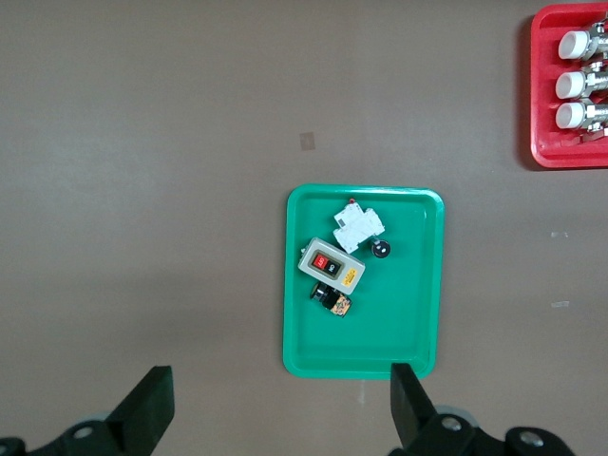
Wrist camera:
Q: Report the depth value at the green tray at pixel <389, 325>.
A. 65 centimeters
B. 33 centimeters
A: A
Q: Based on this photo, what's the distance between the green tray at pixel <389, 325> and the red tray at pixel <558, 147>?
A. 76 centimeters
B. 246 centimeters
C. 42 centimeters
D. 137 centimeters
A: C
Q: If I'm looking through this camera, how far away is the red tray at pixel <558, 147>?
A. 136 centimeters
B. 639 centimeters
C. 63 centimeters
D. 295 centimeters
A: C
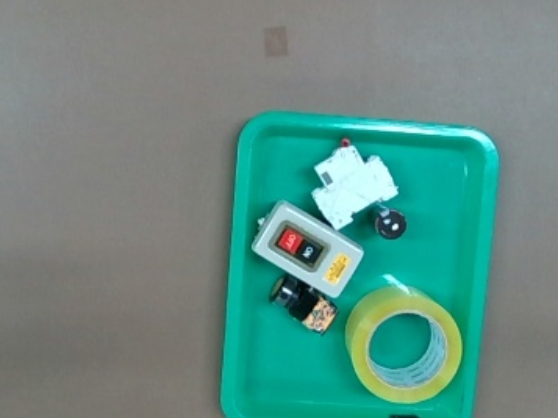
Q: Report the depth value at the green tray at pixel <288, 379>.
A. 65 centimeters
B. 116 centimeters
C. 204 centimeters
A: A
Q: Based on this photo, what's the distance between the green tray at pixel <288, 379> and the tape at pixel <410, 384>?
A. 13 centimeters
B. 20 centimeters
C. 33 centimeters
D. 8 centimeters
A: A
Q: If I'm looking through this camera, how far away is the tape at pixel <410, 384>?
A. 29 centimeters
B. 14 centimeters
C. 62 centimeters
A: C
